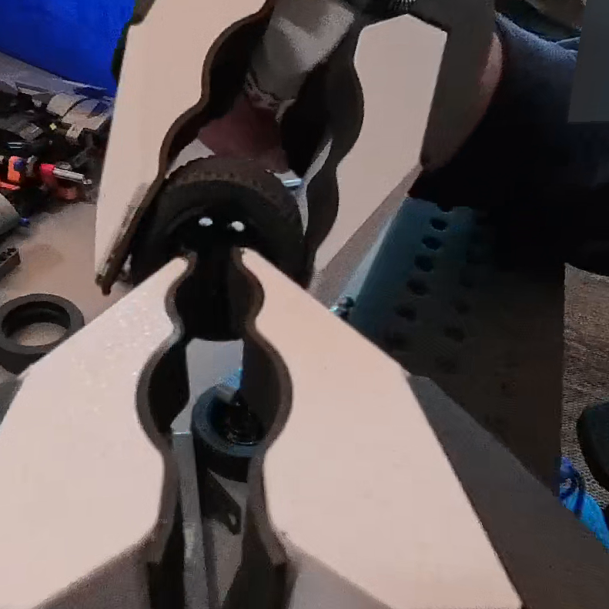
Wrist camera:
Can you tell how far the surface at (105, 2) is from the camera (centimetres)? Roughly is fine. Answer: Depth: 43 centimetres.
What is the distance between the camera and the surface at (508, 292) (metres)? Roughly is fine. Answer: Close to 0.34 metres.
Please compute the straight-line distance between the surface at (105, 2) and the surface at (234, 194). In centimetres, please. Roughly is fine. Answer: Roughly 36 centimetres.
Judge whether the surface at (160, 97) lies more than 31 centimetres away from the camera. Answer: No.
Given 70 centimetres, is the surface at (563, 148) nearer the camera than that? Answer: Yes.
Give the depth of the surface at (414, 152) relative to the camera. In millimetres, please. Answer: The depth is 168 millimetres.
